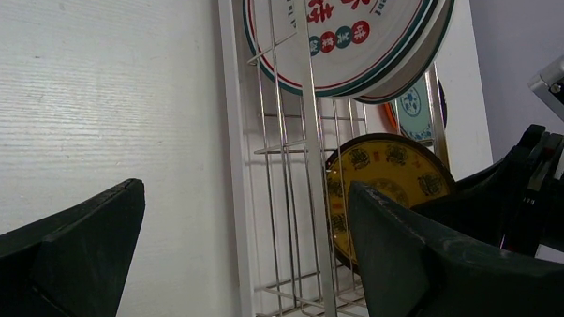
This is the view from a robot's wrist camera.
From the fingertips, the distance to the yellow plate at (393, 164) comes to 0.272 m.
